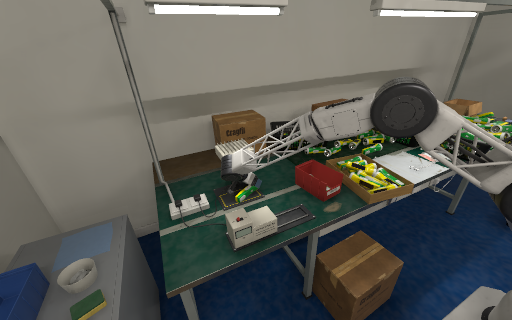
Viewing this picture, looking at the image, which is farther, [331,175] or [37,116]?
[37,116]

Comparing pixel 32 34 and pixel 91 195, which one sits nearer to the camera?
pixel 32 34

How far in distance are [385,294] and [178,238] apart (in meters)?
1.31

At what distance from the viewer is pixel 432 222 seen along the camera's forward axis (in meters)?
2.01

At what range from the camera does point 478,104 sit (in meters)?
2.21

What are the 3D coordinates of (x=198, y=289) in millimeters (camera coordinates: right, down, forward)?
(-413, 931, 1549)

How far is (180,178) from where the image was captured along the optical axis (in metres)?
1.48

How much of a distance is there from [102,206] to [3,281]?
1031 mm

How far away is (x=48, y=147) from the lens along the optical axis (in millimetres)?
1462

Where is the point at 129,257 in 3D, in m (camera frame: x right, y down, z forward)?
(-0.624, 0.481, 1.063)

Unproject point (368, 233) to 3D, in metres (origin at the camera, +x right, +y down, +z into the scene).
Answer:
(1.008, 0.659, 1.931)

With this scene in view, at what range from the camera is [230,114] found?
1.75 metres

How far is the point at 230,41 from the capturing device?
1.69 metres

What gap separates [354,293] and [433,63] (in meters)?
3.26

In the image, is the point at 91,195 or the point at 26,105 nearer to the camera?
the point at 26,105

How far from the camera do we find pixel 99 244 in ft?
3.43

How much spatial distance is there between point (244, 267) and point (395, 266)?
1025 millimetres

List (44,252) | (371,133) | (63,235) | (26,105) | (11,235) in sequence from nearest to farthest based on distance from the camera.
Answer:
(44,252) < (63,235) < (11,235) < (26,105) < (371,133)

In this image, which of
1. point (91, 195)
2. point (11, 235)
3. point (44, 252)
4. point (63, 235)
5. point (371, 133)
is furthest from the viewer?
point (371, 133)

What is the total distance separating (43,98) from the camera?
4.438 ft

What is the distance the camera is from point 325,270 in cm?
129.1

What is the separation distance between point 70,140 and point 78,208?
0.56 metres

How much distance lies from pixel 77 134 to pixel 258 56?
1.49 metres
